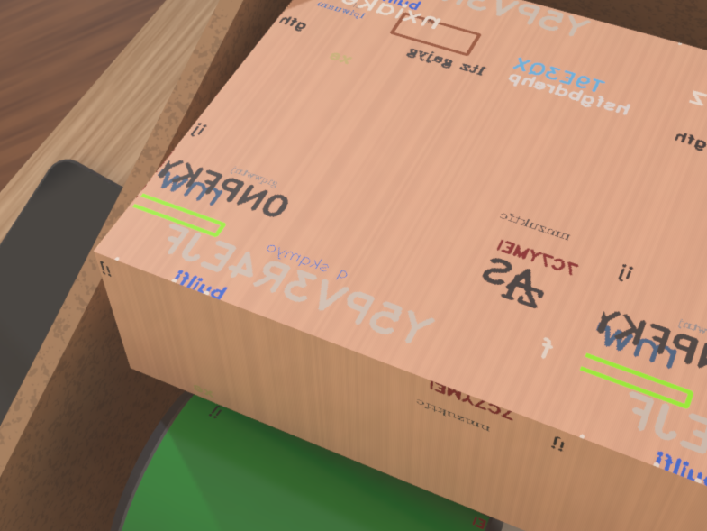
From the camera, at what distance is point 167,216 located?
12.58 inches

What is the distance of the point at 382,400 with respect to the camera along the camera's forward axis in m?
0.302

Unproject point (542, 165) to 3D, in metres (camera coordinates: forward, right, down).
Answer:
(0.330, 0.057, -0.030)

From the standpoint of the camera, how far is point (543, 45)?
14.32 inches

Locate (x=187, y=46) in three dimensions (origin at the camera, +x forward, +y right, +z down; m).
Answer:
(0.558, -0.084, -0.111)

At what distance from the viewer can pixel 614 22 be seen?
0.481m

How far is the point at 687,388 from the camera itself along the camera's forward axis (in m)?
0.281

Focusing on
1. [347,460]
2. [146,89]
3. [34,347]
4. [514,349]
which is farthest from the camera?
[146,89]

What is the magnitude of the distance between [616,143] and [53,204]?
0.992 feet

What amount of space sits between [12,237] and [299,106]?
0.792 feet

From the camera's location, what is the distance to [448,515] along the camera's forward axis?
1.099ft

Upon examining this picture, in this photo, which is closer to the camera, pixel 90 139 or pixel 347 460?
pixel 347 460

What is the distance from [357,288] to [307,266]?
0.052 feet

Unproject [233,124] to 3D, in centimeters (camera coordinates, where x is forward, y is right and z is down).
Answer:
(34.3, -3.7, -4.4)

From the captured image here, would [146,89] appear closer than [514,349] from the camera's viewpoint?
No

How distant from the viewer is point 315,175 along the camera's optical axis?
0.329m

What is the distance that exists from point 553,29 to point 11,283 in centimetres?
29.4

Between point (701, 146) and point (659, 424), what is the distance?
10.0 centimetres

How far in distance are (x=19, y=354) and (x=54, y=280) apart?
3.8 centimetres

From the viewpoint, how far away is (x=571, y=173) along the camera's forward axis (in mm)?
328

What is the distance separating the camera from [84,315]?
353 mm

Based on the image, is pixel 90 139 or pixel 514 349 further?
pixel 90 139

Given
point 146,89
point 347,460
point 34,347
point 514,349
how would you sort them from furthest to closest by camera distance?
point 146,89 > point 34,347 > point 347,460 > point 514,349
